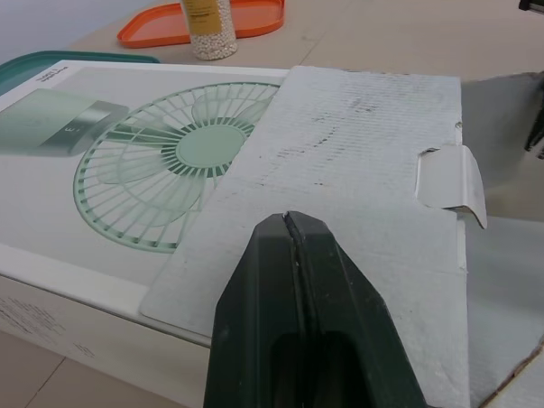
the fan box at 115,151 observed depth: 15.6cm
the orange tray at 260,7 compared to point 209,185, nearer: point 209,185
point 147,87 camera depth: 19.6cm
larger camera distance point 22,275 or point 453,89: point 453,89
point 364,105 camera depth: 15.7cm
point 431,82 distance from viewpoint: 16.3cm
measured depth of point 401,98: 15.7cm
